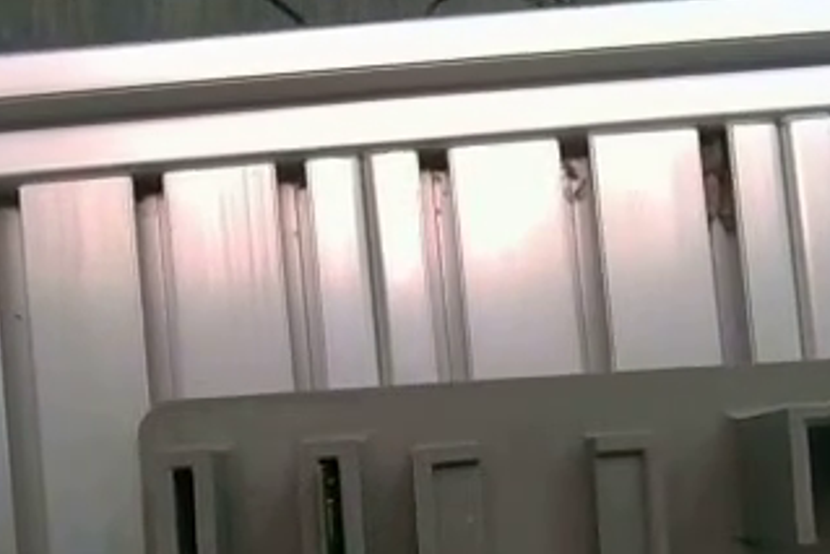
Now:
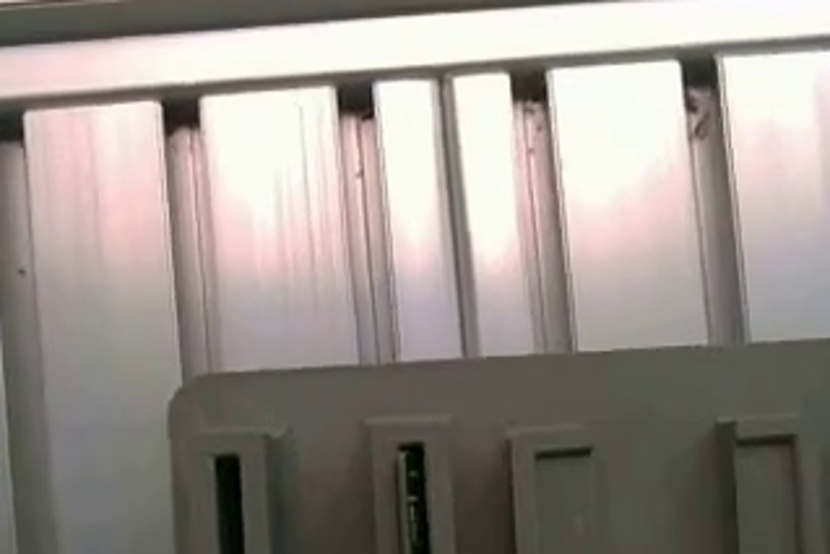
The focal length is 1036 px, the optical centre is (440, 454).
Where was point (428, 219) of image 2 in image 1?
[350, 269]
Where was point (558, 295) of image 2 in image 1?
[457, 329]
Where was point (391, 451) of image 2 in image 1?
[313, 464]
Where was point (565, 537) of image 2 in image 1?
[457, 530]
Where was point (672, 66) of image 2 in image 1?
[551, 144]
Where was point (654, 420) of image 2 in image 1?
[533, 435]
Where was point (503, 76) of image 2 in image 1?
[411, 154]
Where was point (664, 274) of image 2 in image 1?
[546, 311]
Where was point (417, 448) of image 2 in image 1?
[333, 461]
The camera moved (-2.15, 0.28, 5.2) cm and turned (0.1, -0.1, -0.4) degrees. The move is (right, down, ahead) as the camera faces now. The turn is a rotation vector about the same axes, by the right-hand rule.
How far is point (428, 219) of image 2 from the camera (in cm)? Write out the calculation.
Same point in image 1: (350, 269)
Lens distortion: small
Corrected for the turn = (350, 269) rotated by (-0.1, 0.1, 0.4) degrees = (353, 270)
Shift in x = 353 - 428 = -75 px
Pixels from centre = 353 - 440 = -87 px
Depth = (focal length * move right - pixels from centre * move ahead) / shift = (1036 * (-2.15) - (-87) * 5.2) / (-75) = (-2227.4 - (-452.4)) / (-75) = -1775 / (-75) = 23.7 cm
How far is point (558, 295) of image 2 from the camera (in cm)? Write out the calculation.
Same point in image 1: (457, 329)
Lens distortion: small
Corrected for the turn = (457, 329) rotated by (-0.1, 0.1, 0.4) degrees = (460, 331)
Shift in x = 460 - 558 = -98 px
Pixels from centre = 460 - 440 = 20 px
Depth = (focal length * move right - pixels from centre * move ahead) / shift = (1036 * (-2.15) - 20 * 5.2) / (-98) = (-2227.4 - 104) / (-98) = -2331.4 / (-98) = 23.8 cm
